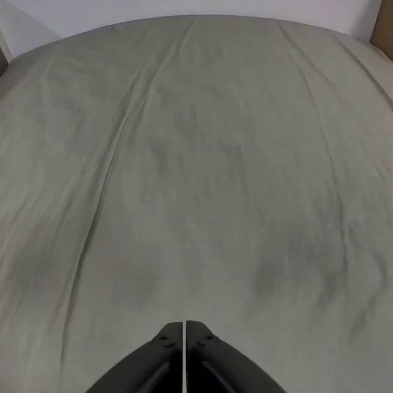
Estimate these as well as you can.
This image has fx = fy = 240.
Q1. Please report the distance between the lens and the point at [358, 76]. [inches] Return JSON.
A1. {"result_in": 17.8}

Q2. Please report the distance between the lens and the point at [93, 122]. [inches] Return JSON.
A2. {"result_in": 12.8}

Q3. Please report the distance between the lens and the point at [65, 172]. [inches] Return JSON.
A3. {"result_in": 10.6}

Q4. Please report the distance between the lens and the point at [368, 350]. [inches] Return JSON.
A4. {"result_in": 6.0}

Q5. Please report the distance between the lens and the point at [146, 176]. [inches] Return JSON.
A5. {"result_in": 10.3}

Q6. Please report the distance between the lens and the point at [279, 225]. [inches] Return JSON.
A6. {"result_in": 8.9}

